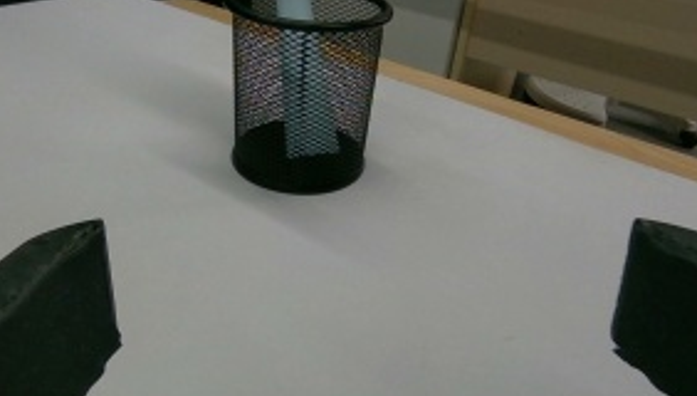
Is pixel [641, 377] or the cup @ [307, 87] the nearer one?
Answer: pixel [641, 377]
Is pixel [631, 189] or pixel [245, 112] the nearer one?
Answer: pixel [245, 112]
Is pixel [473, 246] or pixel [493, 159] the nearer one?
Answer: pixel [473, 246]
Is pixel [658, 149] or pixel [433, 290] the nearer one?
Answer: pixel [433, 290]
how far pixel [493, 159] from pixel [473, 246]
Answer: ~107mm
